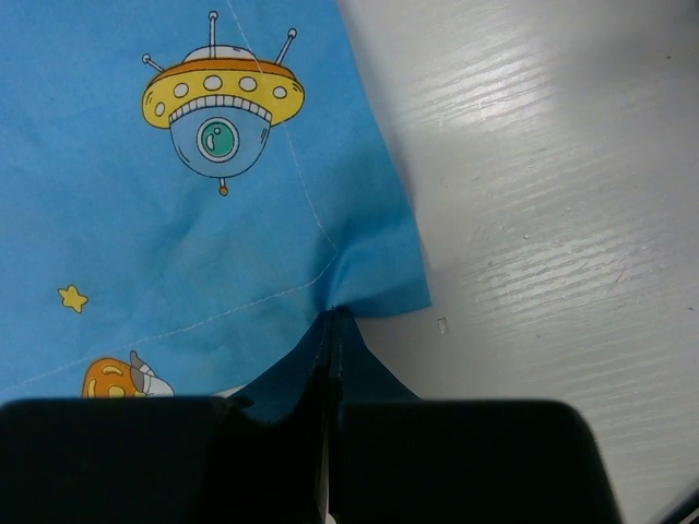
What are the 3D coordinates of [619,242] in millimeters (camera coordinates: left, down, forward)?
(-82, -7, 130)

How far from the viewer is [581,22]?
119mm

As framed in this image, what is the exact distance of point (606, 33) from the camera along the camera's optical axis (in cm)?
11.8

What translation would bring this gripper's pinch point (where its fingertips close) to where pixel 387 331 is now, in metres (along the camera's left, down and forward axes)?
(-0.017, 0.004, 0.000)

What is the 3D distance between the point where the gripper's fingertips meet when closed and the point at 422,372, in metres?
0.04

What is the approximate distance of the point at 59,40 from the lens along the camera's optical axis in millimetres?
138

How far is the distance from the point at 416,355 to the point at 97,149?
0.13 m

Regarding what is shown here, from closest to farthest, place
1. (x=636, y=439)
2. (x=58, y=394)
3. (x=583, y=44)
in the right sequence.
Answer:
1. (x=583, y=44)
2. (x=636, y=439)
3. (x=58, y=394)

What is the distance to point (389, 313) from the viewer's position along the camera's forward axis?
0.483 ft

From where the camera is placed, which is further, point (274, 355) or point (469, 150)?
point (274, 355)

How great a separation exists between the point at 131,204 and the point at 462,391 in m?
0.13

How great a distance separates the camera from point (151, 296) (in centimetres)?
15.7

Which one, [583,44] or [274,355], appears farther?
[274,355]

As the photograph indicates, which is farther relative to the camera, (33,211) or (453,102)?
(33,211)

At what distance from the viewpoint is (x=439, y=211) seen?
0.14 metres

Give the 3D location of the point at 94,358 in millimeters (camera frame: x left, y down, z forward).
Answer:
(101, 37, 167)

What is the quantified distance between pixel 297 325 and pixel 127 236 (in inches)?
2.69

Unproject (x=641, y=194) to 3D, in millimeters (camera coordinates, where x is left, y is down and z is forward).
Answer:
(-86, -21, 126)

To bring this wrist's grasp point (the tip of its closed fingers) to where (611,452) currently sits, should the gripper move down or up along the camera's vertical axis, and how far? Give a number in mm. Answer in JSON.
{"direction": "down", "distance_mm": 45}

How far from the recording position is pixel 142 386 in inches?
6.59

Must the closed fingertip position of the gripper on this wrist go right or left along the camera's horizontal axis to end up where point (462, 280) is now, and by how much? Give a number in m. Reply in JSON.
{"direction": "right", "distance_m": 0.041}

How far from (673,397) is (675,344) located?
1.9 cm

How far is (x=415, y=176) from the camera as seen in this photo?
0.14 metres

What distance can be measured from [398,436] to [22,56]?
6.93 inches

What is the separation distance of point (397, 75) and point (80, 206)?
0.388 feet

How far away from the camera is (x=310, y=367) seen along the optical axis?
0.09 meters

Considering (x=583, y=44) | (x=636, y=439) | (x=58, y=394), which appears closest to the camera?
(x=583, y=44)
